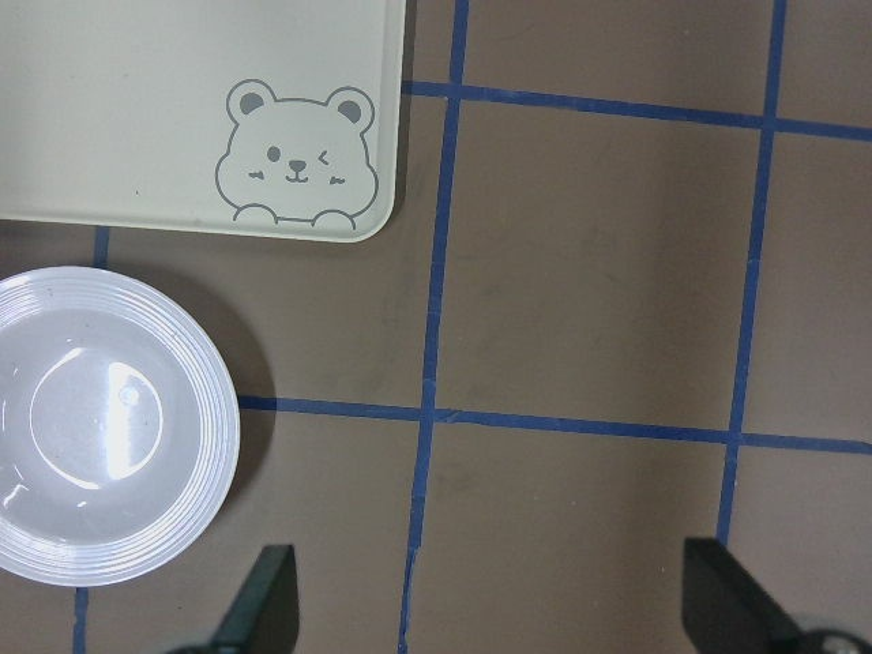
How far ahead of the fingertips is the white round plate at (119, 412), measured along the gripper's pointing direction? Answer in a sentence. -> Along the gripper's pointing direction, the white round plate at (119, 412) lies ahead of the fingertips by 29.7 centimetres.
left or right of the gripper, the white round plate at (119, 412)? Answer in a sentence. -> To center on the white round plate at (119, 412), the arm must translate left.
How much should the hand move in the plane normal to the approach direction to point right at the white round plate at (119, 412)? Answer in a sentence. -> Aligning the claw with the white round plate at (119, 412) in the gripper's frame takes 24.5 centimetres left and 3.7 centimetres down.
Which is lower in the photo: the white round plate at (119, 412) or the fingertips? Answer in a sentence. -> The fingertips are lower in the photo.
